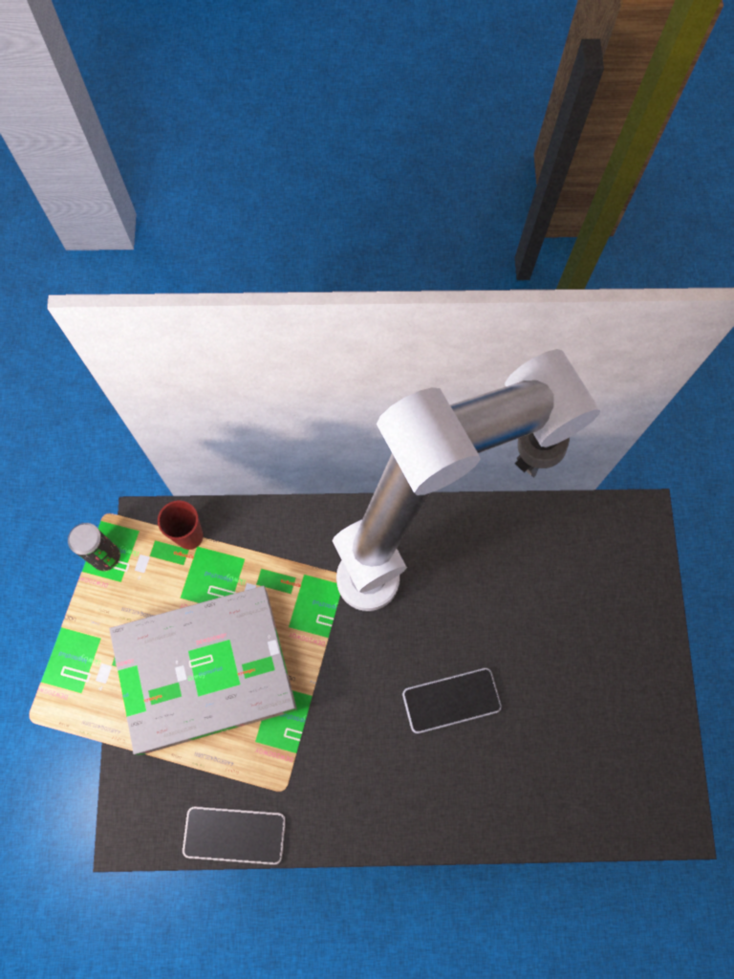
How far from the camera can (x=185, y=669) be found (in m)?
1.446

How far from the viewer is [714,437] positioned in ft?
7.709

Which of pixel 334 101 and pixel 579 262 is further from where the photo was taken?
pixel 334 101

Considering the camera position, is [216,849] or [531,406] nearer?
[531,406]

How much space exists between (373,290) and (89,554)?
131.6 centimetres

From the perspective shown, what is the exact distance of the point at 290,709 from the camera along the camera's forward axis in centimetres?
143.4

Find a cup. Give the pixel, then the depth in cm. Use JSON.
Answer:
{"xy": [181, 524], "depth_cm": 155.8}

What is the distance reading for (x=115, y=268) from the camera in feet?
8.153

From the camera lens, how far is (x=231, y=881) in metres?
2.011

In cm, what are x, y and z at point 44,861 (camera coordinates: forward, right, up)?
(201.9, -73.6, -84.9)

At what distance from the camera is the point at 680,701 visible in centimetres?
149.7

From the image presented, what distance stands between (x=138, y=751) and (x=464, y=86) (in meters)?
2.181

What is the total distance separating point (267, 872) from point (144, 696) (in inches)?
31.68

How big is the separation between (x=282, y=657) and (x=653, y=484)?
1.256 meters

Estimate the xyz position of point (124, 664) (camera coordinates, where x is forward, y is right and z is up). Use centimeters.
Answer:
(144.8, -39.6, -28.7)

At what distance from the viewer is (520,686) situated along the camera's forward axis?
1.501 m

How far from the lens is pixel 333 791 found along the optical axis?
1447 mm
